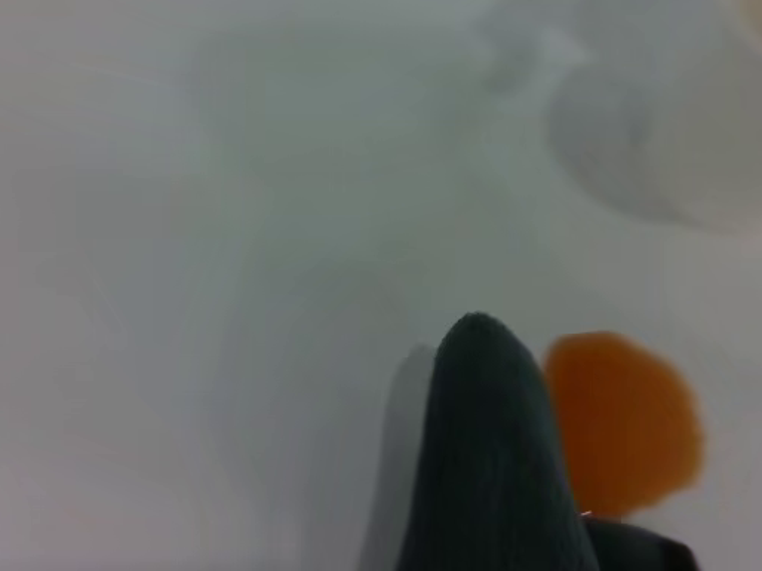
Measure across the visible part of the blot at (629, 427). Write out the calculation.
Real size: about 4.9 cm
Edge pixels: (608, 333), (648, 506)
Size in pixels = sqrt((648 - 608)^2 + (506 - 333)^2) = 178 px
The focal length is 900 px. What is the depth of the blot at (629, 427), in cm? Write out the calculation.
Depth = focal length * real size / size in pixels = 900 * 4.9 / 178 = 24.8 cm
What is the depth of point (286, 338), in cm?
25.7
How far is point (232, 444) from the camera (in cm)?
24.0
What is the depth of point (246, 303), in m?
0.261
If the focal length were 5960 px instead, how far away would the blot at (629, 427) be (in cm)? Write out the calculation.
Depth = focal length * real size / size in pixels = 5960 * 4.9 / 178 = 164.1 cm
